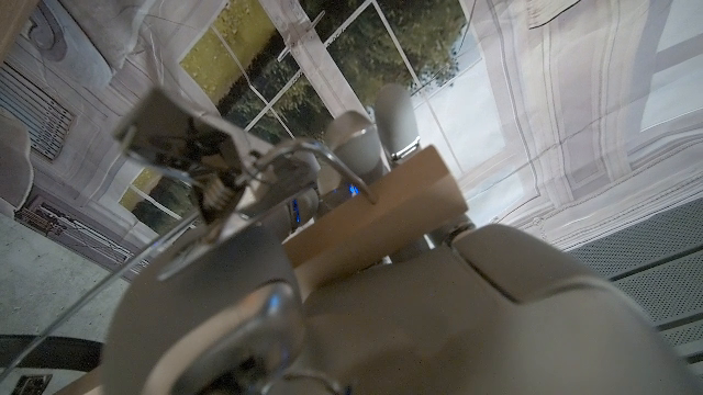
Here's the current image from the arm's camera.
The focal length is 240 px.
Q1. Please tell me whether the spot at (125, 21) or the spot at (575, 230) is farther from the camera.
A1. the spot at (575, 230)

Q2. From this vantage point, how far off is the spot at (466, 128)? I need it in inches. Say it as you would aloud.
A2. fifteen inches

Q3. How far back from the lens is the spot at (166, 184)? I need it in inches. Say it as you would aloud.
A3. twenty inches

Q4. Let me know the depth of the spot at (380, 31). I need it in inches. Say it as you would aloud.
A4. twelve inches

Q5. Does the gap between the lens and the spot at (614, 135) exceed 30 inches?
A5. no

Q6. Estimate the distance from the camera to the spot at (568, 226). I need it in inches. Say it as you would aloud.
A6. twenty inches

Q7. I need the actual distance from the spot at (568, 226) to the spot at (125, 21), not the on-screen one. I need it in inches. Say it as you would aloud.
A7. thirty-three inches

